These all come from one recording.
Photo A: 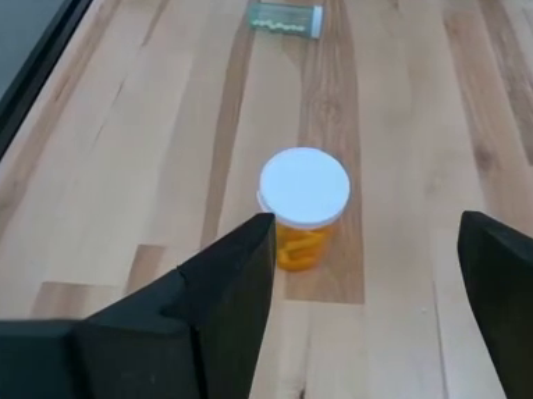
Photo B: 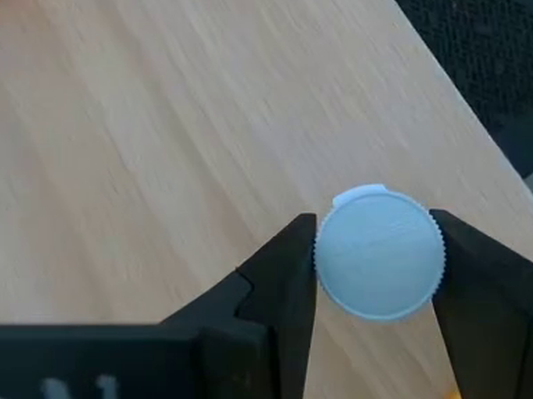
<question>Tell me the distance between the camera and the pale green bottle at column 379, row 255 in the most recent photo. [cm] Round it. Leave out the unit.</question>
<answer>9</answer>
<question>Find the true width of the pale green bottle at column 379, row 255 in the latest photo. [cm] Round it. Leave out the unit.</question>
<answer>3</answer>
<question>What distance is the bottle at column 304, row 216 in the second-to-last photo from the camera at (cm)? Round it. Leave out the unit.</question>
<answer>21</answer>
